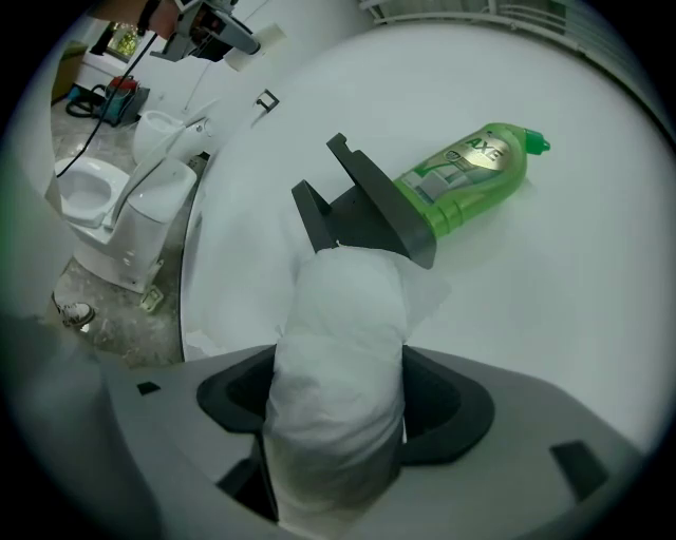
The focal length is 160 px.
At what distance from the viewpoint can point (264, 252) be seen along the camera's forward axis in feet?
1.027

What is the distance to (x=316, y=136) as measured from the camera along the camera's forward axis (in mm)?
331

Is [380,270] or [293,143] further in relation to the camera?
[293,143]

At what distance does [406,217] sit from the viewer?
9.5cm

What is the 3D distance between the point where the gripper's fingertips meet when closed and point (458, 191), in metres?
0.165

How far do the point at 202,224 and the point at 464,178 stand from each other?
985 millimetres

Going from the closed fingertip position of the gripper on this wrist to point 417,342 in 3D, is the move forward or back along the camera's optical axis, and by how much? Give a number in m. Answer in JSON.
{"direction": "forward", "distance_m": 0.045}

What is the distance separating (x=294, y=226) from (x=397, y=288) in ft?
0.815

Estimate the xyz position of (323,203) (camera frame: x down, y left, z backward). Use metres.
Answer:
(-0.097, 0.024, -0.227)

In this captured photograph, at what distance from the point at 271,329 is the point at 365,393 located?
237 mm

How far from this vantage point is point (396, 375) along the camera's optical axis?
69 millimetres

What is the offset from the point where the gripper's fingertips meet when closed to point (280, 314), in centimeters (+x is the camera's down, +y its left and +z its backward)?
(2.5, 9.2, -14.5)

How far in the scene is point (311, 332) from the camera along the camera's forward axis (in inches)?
2.99

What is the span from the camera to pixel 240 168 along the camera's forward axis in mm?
557

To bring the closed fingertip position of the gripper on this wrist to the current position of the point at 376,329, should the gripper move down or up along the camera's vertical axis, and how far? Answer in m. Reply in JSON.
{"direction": "up", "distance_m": 0.022}

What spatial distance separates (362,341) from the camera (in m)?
0.073

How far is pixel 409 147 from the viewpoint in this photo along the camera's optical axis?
0.204 metres

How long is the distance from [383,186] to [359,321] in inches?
3.72

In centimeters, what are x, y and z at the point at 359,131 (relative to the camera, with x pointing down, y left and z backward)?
(-27.8, -4.0, -26.3)

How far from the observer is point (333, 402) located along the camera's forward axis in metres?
0.057

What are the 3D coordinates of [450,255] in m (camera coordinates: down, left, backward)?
(-0.014, -0.122, -0.154)

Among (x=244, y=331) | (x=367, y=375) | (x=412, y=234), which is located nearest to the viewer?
(x=367, y=375)

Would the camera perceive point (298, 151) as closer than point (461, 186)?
No

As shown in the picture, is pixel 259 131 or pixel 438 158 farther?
pixel 259 131

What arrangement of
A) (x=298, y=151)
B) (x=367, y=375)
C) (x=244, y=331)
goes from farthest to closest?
(x=298, y=151) > (x=244, y=331) > (x=367, y=375)

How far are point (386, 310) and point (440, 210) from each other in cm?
10.4

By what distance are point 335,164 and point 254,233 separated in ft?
0.799
